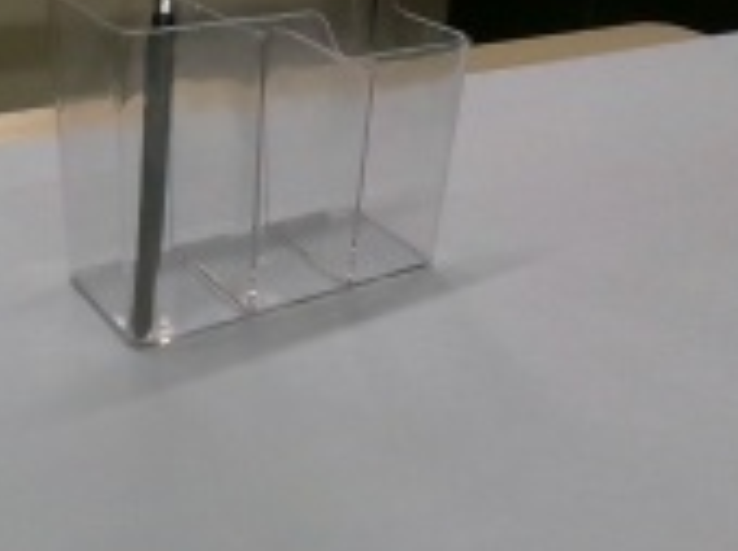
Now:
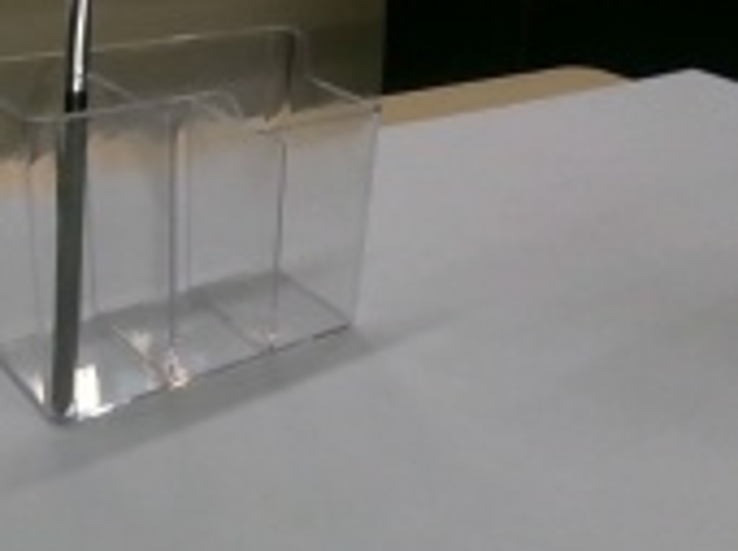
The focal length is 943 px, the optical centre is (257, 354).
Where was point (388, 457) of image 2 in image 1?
[468, 393]
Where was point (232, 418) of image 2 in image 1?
[309, 351]
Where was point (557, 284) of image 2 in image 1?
[638, 231]
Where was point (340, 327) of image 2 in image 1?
[418, 265]
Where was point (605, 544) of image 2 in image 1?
[691, 483]
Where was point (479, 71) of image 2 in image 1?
[546, 32]
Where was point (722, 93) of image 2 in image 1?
out of view
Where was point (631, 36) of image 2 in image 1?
out of view
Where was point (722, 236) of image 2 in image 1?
out of view
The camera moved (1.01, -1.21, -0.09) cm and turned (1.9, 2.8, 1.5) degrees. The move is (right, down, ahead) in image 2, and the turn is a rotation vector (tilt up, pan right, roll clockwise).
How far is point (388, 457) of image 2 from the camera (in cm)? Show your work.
In image 1: (468, 393)
Lens distortion: small
Without the rotation = (468, 393) rotated by (-1.9, -2.8, -1.5) degrees = (422, 419)
Disparity in y = 419 - 457 = -38 px
Pixels from centre = 419 - 354 = 65 px
Depth = (focal length * move down - pixels from centre * move ahead) / disparity = (943 * (-1.21) - 65 * (-0.09)) / (-38) = (-1141.03 - (-5.85)) / (-38) = -1135.18 / (-38) = 29.9 cm
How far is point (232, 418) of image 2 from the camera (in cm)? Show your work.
In image 1: (309, 351)
Lens distortion: small
Without the rotation = (309, 351) rotated by (-1.9, -2.8, -1.5) degrees = (263, 382)
Disparity in y = 382 - 418 = -36 px
Pixels from centre = 382 - 354 = 28 px
Depth = (focal length * move down - pixels from centre * move ahead) / disparity = (943 * (-1.21) - 28 * (-0.09)) / (-36) = (-1141.03 - (-2.52)) / (-36) = -1138.51 / (-36) = 31.6 cm
